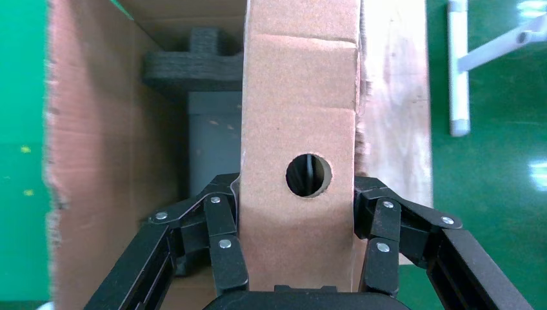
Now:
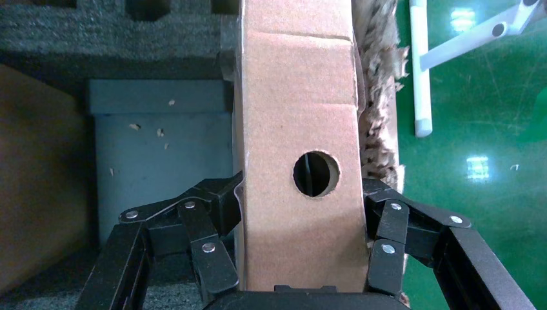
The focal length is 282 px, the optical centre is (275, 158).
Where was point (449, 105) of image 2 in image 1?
[489, 106]
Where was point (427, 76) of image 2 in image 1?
[466, 78]
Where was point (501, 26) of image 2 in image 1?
[524, 34]
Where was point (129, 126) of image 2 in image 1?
[211, 123]
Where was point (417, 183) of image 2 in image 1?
[451, 181]
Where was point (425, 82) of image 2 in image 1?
[463, 83]
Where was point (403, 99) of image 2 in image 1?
[439, 100]
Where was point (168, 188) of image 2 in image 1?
[235, 165]
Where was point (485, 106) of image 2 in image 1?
[530, 107]
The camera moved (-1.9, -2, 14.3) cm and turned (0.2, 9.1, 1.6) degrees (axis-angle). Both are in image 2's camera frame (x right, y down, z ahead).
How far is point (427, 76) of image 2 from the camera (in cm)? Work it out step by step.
In image 1: (466, 78)
Lens distortion: small
Corrected for the turn = (466, 78) rotated by (-0.2, -9.1, -1.6) degrees = (404, 82)
Shift in x = 404 - 427 = -23 px
Pixels from centre = 404 - 275 = 129 px
Depth = (focal length * move right - pixels from centre * move ahead) / shift = (282 * (-1.9) - 129 * 14.3) / (-23) = (-535.8 - 1844.7) / (-23) = -2380.5 / (-23) = 103.5 cm
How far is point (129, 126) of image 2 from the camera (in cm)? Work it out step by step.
In image 1: (211, 123)
Lens distortion: small
Corrected for the turn = (211, 123) rotated by (-0.2, -9.1, -1.6) degrees = (161, 125)
Shift in x = 161 - 129 = 32 px
Pixels from centre = 161 - 275 = -114 px
Depth = (focal length * move right - pixels from centre * move ahead) / shift = (282 * (-1.9) - (-114) * 14.3) / 32 = (-535.8 - (-1630.2)) / 32 = 1094.4 / 32 = 34.2 cm
